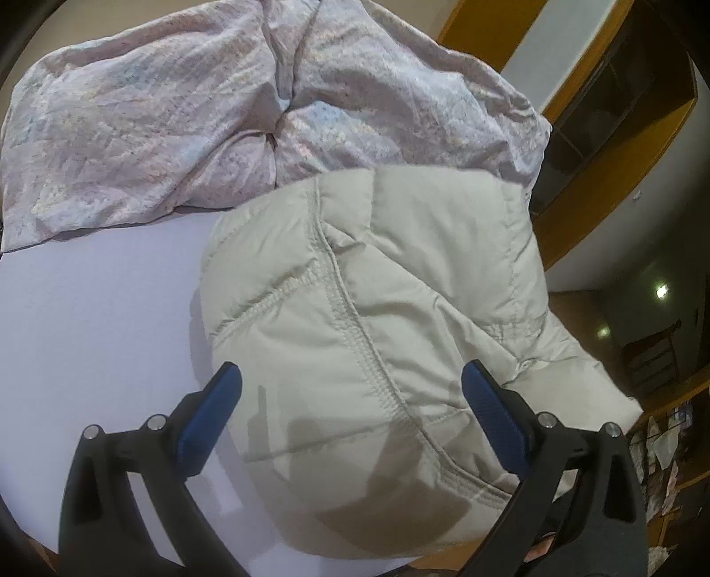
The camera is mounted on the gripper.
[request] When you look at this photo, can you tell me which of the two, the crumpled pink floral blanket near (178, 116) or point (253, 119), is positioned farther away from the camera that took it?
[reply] Point (253, 119).
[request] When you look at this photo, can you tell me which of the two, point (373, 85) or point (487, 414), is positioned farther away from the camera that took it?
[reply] Point (373, 85).
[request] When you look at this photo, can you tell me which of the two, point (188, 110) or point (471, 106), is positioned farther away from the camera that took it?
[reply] Point (471, 106).
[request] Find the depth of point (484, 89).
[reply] 354 mm.
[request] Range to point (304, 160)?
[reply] 358 mm.
